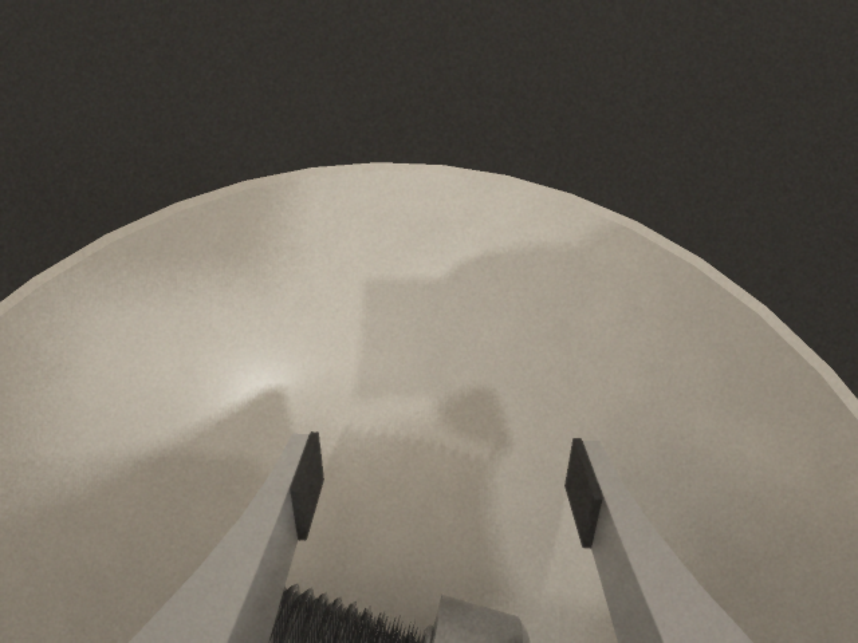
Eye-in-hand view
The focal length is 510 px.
<question>Give the depth of the bowl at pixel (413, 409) relative to the camera. (Unit: millimetres)</question>
<answer>142 mm</answer>
<question>From the wrist cam's point of view, where is the spot at pixel (65, 168) relative to the gripper's aim, horizontally and vertically? (Unit: millimetres)</question>
<answer>left 149 mm; up 40 mm</answer>
<question>how much do i slide the jaws over and up or down so they're lined up on the spot at pixel (512, 44)
(Unit: millimetres)</question>
<answer>right 33 mm; up 86 mm</answer>
<question>How far up or down in the gripper frame must the TCP shift to be aligned with the spot at pixel (451, 516)? (Unit: millimetres)</question>
<answer>down 26 mm</answer>
<question>What is the remaining forward travel for the fingers to reach the spot at pixel (512, 44)? (Unit: millimetres)</question>
<answer>204 mm</answer>
